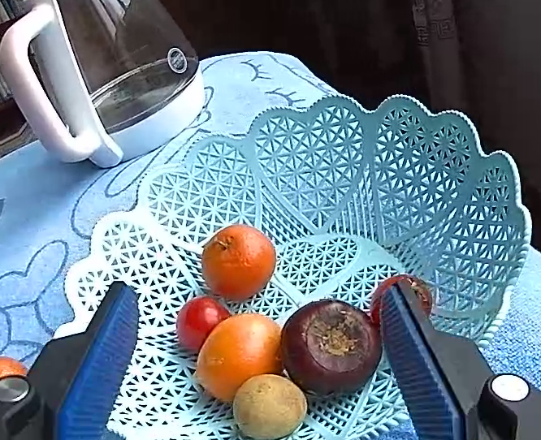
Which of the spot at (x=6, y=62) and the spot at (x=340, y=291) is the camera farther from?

Checking the spot at (x=6, y=62) against the spot at (x=340, y=291), the farther from the camera turns out to be the spot at (x=6, y=62).

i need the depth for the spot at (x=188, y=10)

From the lens, the spot at (x=188, y=10) is about 1860 millimeters away.

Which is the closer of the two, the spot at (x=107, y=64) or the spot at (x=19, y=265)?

Of the spot at (x=107, y=64) and the spot at (x=19, y=265), nearest the camera position is the spot at (x=19, y=265).

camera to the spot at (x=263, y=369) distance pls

Measured from the camera, the spot at (x=263, y=369) is 195 millimeters away.

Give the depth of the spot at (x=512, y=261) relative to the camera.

Looking through the camera, the spot at (x=512, y=261) is about 164 millimeters away.

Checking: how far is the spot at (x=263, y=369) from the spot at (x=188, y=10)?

The segment joining the spot at (x=263, y=369) and the spot at (x=188, y=10) has a length of 1920 millimeters.

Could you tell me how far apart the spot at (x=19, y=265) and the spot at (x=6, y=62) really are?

From the spot at (x=19, y=265) to the spot at (x=6, y=62) it is 160 millimeters.

